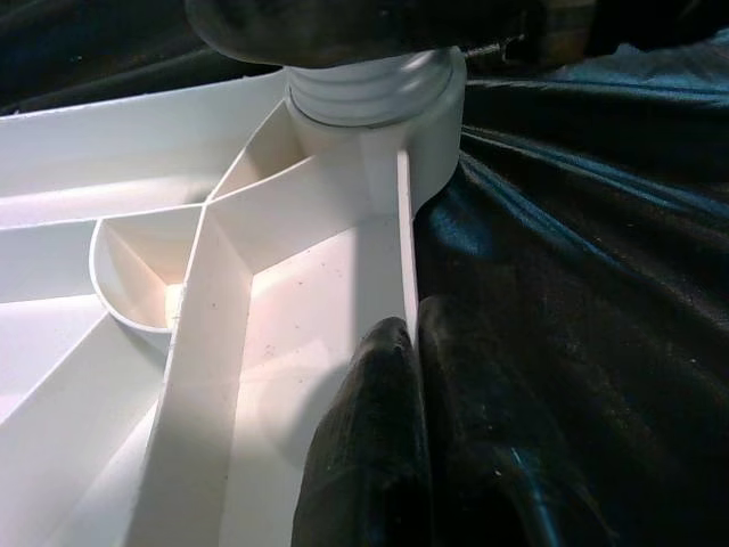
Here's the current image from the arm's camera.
Give me the depth of the spot at pixel (247,455).
Options: 0.236 m | 0.120 m
0.120 m
In this image, is the spot at pixel (152,231) over 0.26 m away from the camera?
Options: Yes | No
No
Between the spot at pixel (515,325) and the spot at pixel (259,236), which is further from where the shot was taken?
Options: the spot at pixel (259,236) | the spot at pixel (515,325)
the spot at pixel (259,236)
Say the depth of the spot at pixel (465,294).
Options: 0.280 m | 0.137 m | 0.572 m
0.137 m
If I drew a straight line from the spot at pixel (152,231) to the spot at pixel (515,325), how long would it be?
Options: 0.115 m | 0.040 m | 0.067 m | 0.023 m
0.115 m
Of the spot at pixel (469,205) and the spot at pixel (512,313), which has the smaller depth?
Options: the spot at pixel (469,205) | the spot at pixel (512,313)
the spot at pixel (512,313)
